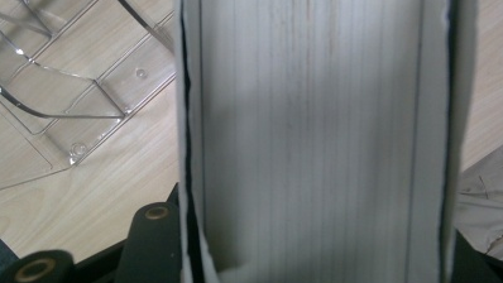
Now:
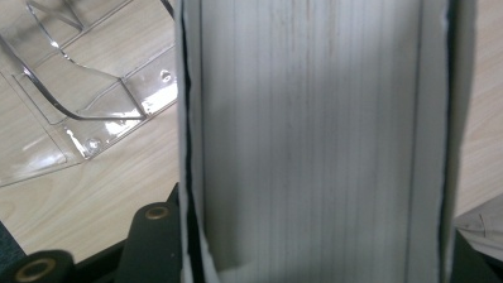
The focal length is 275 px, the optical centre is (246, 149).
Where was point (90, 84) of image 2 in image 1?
[66, 89]
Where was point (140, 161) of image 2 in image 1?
[126, 160]
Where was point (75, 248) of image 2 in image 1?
[74, 251]
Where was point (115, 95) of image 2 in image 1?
[92, 97]
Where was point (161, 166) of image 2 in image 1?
[147, 163]
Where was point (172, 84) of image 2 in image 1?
[146, 79]
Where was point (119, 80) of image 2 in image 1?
[94, 82]
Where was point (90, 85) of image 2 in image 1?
[67, 91]
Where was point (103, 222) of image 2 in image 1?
[97, 226]
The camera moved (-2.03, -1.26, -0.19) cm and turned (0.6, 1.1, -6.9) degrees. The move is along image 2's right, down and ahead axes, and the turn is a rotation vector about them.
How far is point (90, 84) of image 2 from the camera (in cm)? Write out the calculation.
Match in image 1: (66, 89)
Lens distortion: small
With the camera's turn undone = (66, 89) rotated by (-0.6, -1.1, 6.9) degrees = (67, 70)
Shift in x = 67 - 90 = -23 px
Pixels from centre = 67 - 246 = -179 px
Depth = (focal length * move right - pixels from centre * move ahead) / shift = (275 * (-2.03) - (-179) * (-0.19)) / (-23) = (-558.25 - 34.01) / (-23) = -592.26 / (-23) = 25.8 cm
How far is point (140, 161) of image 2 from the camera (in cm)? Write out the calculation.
Match in image 1: (126, 160)
Lens distortion: small
With the camera's turn undone = (126, 160) rotated by (-0.6, -1.1, 6.9) degrees = (119, 148)
Shift in x = 119 - 140 = -21 px
Pixels from centre = 119 - 246 = -127 px
Depth = (focal length * move right - pixels from centre * move ahead) / shift = (275 * (-2.03) - (-127) * (-0.19)) / (-21) = (-558.25 - 24.13) / (-21) = -582.38 / (-21) = 27.7 cm
